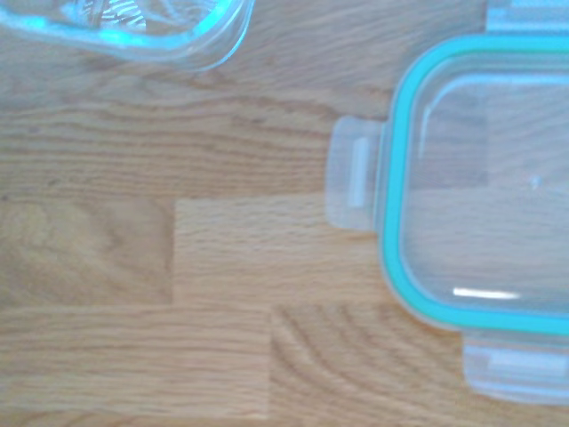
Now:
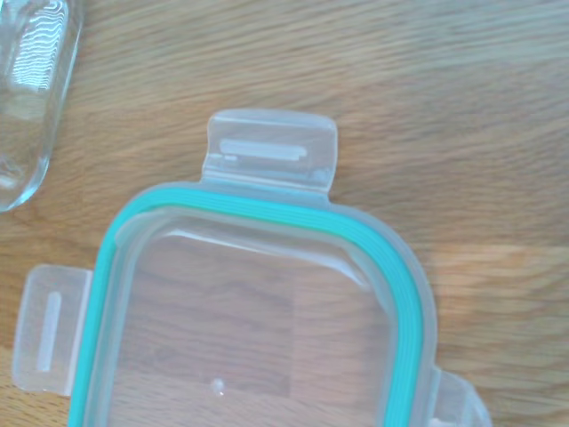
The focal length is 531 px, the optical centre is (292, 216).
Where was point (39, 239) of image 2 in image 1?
[227, 99]
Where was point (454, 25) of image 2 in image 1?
out of view
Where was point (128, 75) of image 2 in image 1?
out of view
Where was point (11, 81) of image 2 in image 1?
out of view
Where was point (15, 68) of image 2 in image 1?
out of view
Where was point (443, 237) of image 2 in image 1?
out of view
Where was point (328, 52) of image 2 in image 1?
out of view
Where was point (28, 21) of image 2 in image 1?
out of view
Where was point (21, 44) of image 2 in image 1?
out of view
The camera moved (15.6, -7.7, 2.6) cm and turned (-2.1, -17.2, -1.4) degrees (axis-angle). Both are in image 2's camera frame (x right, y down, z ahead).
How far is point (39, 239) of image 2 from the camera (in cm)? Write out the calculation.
Match in image 1: (227, 99)
Lens distortion: small
Corrected for the turn = (227, 99) rotated by (2.1, 17.2, 1.4) degrees = (391, 77)
Disparity in x = 391 - 39 = 352 px
Pixels from centre = 391 - 292 = 99 px
Depth = (focal length * move right - pixels from centre * move ahead) / disparity = (531 * 15.6 - 99 * 2.6) / 352 = (8283.6 - 257.4) / 352 = 8026.2 / 352 = 22.8 cm
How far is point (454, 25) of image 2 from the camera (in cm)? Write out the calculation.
Match in image 1: out of view, so can't triangulate
Depth: about 15.6 cm
